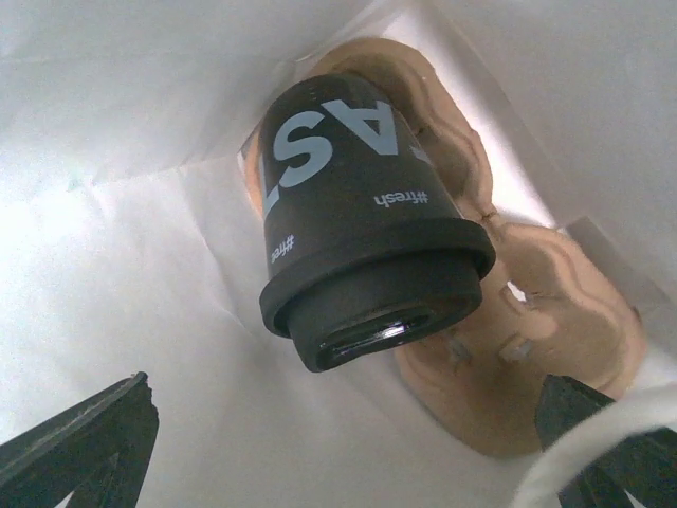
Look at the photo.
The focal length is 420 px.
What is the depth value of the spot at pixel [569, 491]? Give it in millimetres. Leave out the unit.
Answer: 82
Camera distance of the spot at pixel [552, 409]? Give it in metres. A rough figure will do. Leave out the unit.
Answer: 0.09
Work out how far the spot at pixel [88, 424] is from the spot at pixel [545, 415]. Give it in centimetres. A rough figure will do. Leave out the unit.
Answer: 9
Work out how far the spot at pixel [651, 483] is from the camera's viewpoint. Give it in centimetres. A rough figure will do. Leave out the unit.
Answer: 6
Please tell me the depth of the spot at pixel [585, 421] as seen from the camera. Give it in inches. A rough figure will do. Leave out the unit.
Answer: 3
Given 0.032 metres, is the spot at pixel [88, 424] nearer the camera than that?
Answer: Nope
